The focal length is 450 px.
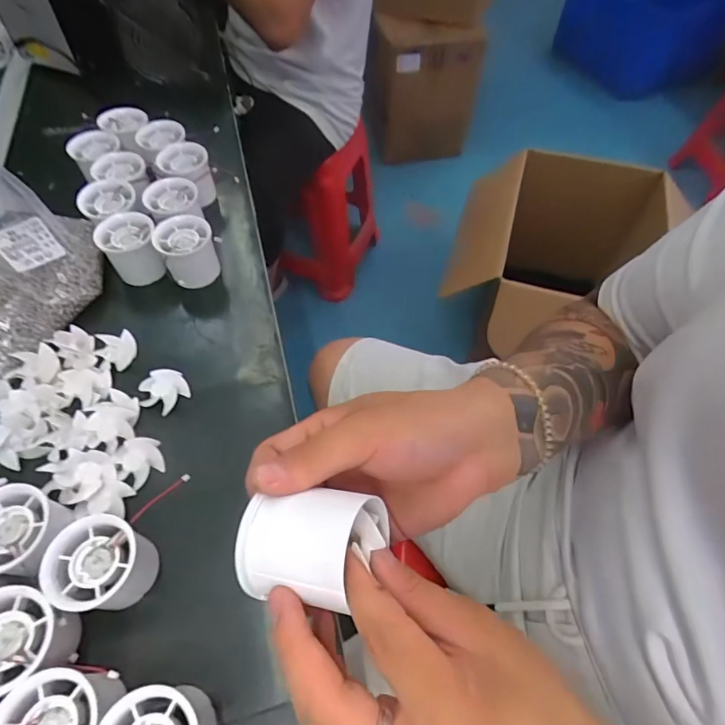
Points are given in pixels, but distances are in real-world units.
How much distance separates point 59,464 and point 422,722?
1.099ft

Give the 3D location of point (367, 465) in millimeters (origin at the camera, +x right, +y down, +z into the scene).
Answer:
(3, 52, 223)

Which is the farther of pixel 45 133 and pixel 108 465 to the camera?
pixel 45 133

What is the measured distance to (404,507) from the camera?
0.808ft

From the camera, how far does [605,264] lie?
4.337ft

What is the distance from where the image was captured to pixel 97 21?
24.25 inches

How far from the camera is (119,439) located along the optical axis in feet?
1.206

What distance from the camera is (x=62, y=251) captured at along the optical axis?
1.409ft

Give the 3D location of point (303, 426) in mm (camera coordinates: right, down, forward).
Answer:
(-33, 36, 253)

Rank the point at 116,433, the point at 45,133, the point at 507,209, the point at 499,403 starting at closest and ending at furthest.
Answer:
the point at 499,403, the point at 116,433, the point at 45,133, the point at 507,209

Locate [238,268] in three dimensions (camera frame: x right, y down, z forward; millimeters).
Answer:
(-139, -106, 499)

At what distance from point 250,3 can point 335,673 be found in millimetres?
1005

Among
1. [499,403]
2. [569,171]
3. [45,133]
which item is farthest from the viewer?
[569,171]

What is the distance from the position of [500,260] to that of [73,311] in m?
1.338

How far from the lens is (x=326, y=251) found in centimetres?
140.4

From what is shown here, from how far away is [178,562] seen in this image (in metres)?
0.390

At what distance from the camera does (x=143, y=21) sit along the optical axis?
0.617 metres

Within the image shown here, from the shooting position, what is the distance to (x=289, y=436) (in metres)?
0.251

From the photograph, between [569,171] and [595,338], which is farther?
[569,171]

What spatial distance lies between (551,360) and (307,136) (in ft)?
3.133

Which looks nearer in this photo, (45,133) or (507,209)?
(45,133)

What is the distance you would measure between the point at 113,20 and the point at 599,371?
2.490ft

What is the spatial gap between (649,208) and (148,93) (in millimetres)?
1232
